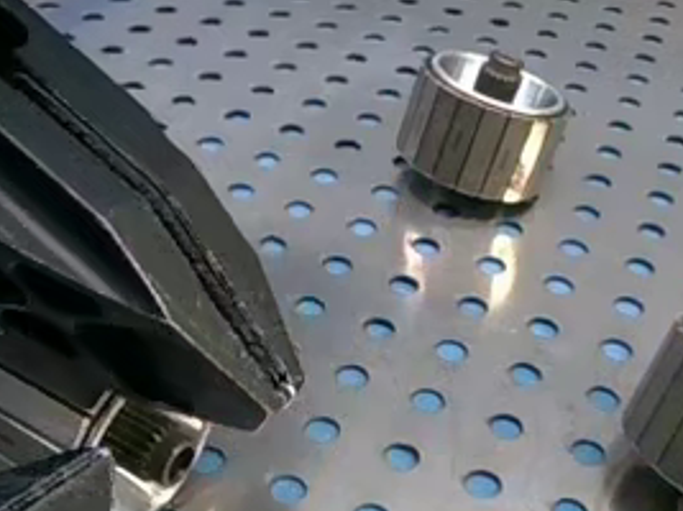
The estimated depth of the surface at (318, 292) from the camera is 22 centimetres.
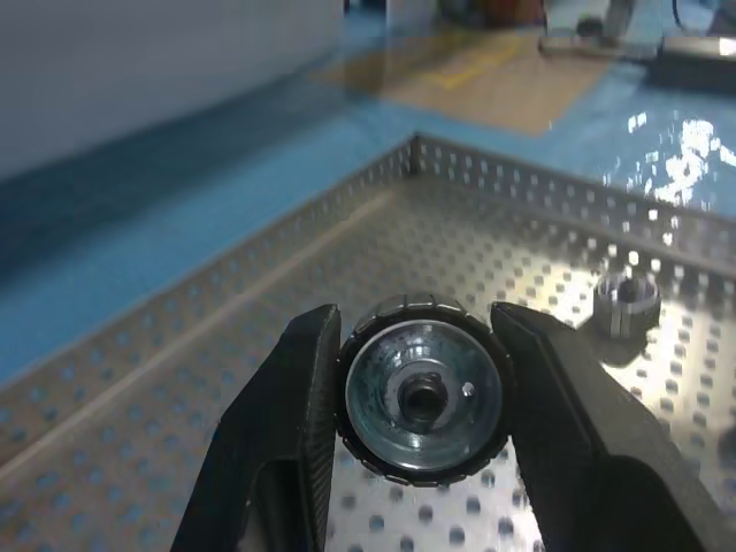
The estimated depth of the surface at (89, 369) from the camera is 26 centimetres.
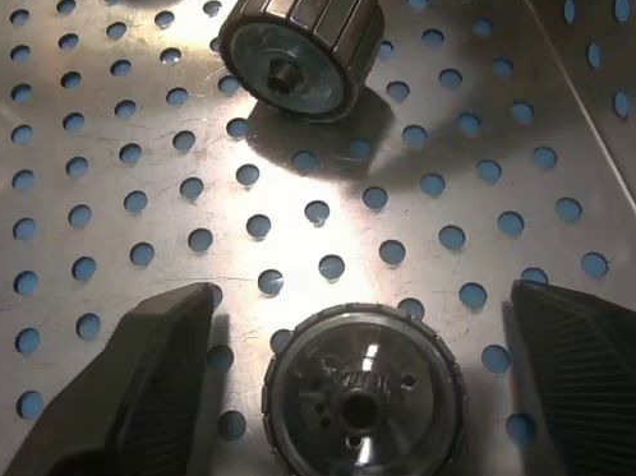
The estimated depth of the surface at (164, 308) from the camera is 8 centimetres.
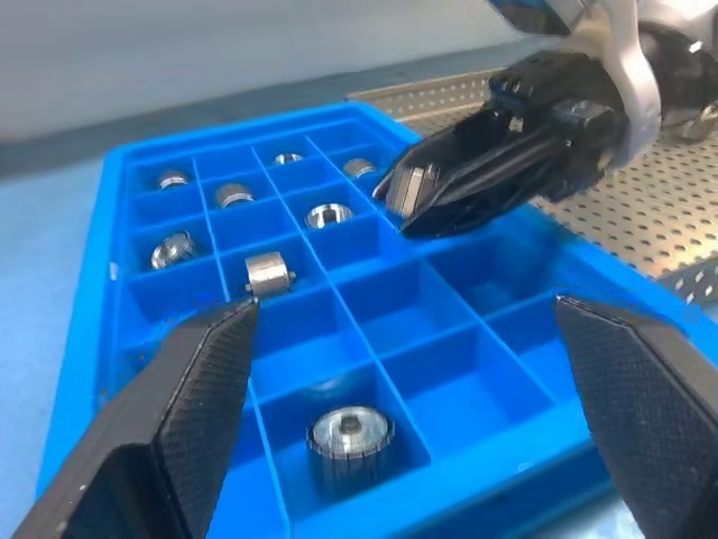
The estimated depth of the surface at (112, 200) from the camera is 30 centimetres.
